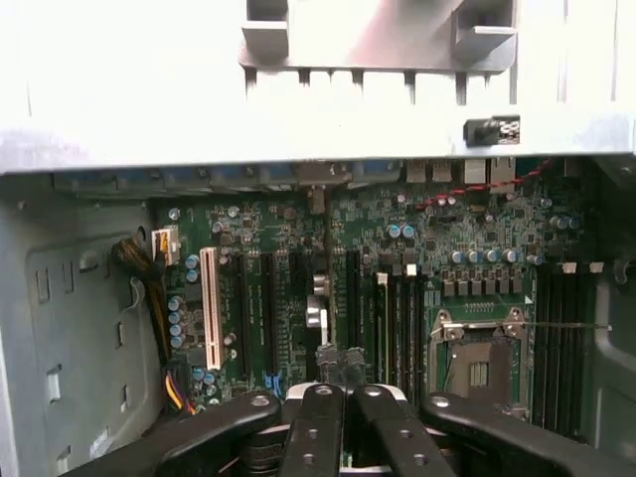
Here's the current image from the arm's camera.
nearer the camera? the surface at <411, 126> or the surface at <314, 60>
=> The surface at <411, 126>
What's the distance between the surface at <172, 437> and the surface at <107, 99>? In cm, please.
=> Approximately 27.4 cm
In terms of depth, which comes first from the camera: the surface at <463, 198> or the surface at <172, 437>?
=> The surface at <172, 437>
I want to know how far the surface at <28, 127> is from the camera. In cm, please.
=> Approximately 12.4 cm
